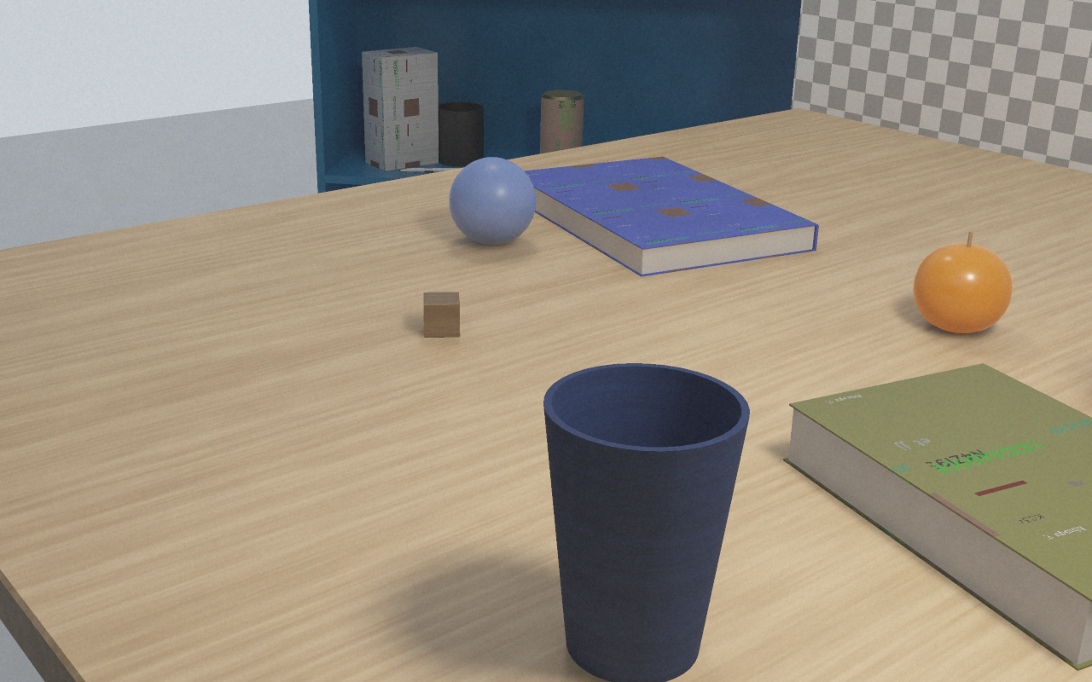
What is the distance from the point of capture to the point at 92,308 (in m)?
0.826

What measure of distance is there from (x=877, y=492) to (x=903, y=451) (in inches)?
0.92

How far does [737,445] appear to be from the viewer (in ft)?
1.455

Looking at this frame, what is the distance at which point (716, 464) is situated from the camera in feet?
1.431

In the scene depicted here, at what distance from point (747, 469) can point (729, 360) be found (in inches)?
5.58

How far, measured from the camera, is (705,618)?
48.2 centimetres

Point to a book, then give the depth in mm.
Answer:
(665, 216), 976 mm

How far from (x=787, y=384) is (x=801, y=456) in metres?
0.107

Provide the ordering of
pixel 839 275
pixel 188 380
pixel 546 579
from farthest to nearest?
pixel 839 275, pixel 188 380, pixel 546 579

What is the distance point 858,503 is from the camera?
1.964 feet

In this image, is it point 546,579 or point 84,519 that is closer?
point 546,579

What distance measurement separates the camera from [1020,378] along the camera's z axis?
2.466 feet

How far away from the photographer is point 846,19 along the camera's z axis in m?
1.396

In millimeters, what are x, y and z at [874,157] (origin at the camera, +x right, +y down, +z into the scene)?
(330, -184, 1259)

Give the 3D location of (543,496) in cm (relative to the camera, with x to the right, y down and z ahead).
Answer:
(-0.1, 7.5, 60.7)

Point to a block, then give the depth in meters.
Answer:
(441, 314), 0.786 meters

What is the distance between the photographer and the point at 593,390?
48.8cm

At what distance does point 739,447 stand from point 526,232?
575 millimetres

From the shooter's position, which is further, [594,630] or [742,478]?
[742,478]
